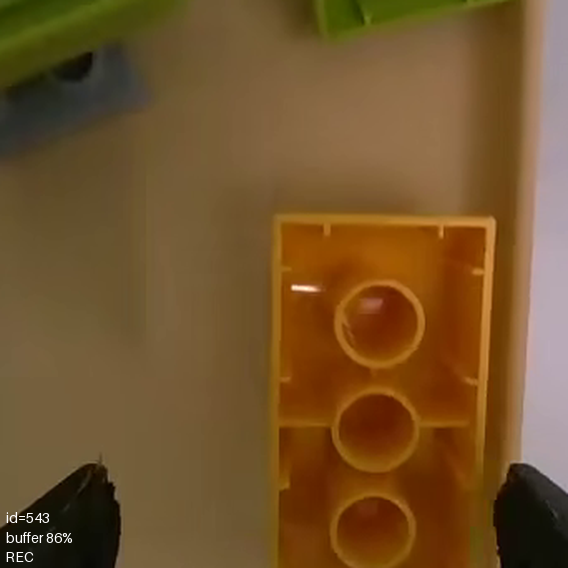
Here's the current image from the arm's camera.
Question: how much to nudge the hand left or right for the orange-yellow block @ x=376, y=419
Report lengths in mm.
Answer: 11 right

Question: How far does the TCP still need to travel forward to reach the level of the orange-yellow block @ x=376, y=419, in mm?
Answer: 9

